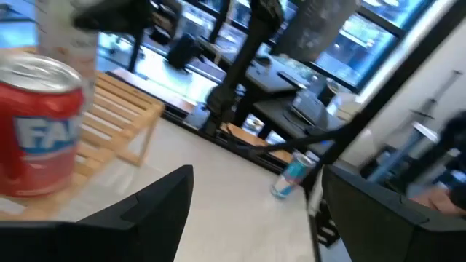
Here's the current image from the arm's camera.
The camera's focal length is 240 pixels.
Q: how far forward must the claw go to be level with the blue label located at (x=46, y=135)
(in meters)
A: approximately 0.076 meters
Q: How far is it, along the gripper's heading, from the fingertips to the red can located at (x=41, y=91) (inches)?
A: approximately 2.8 inches
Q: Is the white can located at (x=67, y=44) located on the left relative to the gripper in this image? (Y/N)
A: Y
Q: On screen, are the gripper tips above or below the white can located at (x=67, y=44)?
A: below
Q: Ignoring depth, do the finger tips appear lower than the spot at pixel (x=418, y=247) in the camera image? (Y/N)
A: N
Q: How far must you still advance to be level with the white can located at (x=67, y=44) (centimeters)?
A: approximately 14.7 centimeters
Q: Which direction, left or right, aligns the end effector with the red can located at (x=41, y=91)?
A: left
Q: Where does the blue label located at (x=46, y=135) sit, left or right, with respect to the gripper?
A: left
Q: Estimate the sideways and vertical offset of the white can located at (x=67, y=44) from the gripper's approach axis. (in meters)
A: left by 0.175 meters, then up by 0.059 meters
